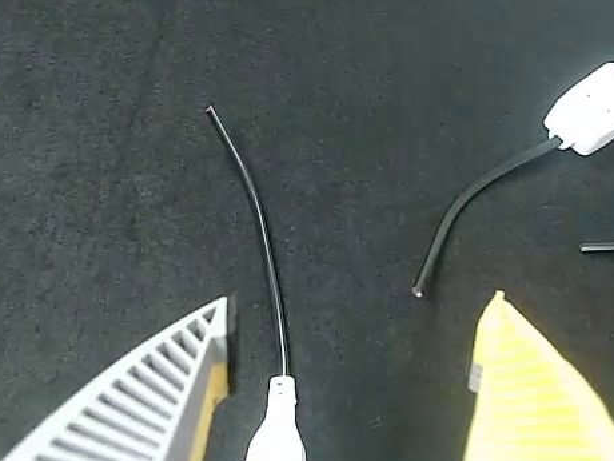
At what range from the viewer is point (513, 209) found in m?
0.278

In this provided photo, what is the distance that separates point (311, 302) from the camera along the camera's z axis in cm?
24.5

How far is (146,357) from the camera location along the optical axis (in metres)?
0.105

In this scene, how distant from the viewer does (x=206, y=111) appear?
0.926 ft

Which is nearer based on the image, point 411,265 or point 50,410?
point 50,410

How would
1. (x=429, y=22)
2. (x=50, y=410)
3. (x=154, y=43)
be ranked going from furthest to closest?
(x=429, y=22) → (x=154, y=43) → (x=50, y=410)

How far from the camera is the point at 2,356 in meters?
0.219

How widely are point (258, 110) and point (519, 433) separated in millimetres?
218

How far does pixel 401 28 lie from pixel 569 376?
0.839 ft

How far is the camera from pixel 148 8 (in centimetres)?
30.9

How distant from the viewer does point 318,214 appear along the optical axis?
0.867 feet

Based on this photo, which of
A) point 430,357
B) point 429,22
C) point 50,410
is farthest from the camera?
point 429,22

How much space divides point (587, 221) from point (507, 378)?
0.649ft

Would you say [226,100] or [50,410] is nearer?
[50,410]

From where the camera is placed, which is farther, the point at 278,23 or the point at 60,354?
the point at 278,23

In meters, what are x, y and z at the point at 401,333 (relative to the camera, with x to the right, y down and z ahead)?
(0.037, 0.040, 0.244)

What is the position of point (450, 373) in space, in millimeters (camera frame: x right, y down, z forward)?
(54, 54, 239)

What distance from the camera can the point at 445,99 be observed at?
304 mm

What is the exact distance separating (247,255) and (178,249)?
29 mm

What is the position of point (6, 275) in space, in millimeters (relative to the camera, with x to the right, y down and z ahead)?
(-118, 18, 233)

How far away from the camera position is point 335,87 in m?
0.299

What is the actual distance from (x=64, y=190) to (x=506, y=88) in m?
0.219

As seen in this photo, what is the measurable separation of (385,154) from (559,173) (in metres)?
0.081
